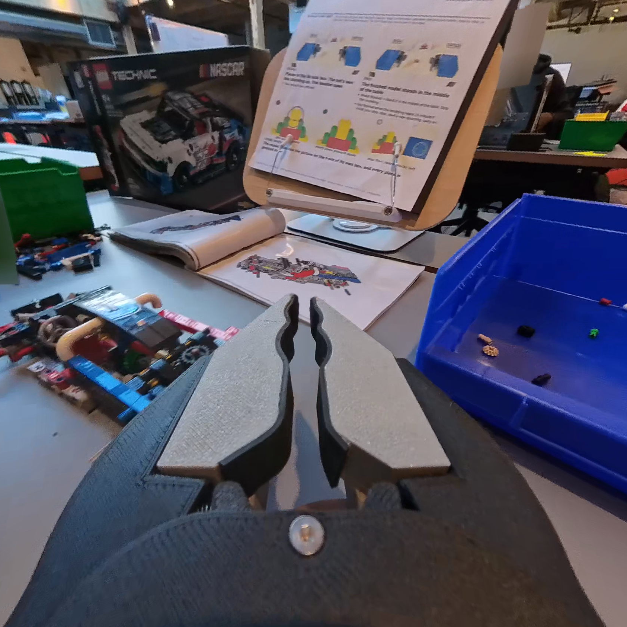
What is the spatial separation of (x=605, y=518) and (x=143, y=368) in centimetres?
30.5

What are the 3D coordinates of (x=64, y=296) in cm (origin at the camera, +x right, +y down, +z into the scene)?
(-29.9, -1.9, 35.2)

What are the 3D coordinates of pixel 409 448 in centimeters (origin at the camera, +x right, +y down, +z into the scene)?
(2.2, 3.1, 6.7)

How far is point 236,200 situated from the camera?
2.076 ft

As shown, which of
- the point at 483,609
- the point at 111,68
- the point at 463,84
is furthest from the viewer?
the point at 111,68

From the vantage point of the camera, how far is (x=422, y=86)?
0.41 metres

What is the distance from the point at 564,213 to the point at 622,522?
31.5 cm

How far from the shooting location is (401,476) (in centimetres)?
6.2

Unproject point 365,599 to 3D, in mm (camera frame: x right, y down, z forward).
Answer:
(7, 41, 41)

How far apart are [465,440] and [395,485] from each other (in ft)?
0.07

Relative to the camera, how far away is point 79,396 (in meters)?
0.20

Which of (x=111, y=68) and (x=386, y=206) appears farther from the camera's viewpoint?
(x=111, y=68)

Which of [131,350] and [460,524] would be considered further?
[131,350]

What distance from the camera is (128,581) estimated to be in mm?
41

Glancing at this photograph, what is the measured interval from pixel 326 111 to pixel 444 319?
388 millimetres

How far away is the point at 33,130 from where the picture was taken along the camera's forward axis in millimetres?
3784

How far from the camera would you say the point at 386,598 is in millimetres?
41

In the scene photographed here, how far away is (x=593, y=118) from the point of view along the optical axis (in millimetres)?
2217

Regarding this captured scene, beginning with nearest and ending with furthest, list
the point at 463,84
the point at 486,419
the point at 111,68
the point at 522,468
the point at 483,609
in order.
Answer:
the point at 483,609
the point at 522,468
the point at 486,419
the point at 463,84
the point at 111,68

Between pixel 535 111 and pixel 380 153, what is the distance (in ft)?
4.88

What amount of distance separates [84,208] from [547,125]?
78.21 inches

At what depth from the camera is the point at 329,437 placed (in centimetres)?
7.0

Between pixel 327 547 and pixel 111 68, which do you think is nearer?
pixel 327 547
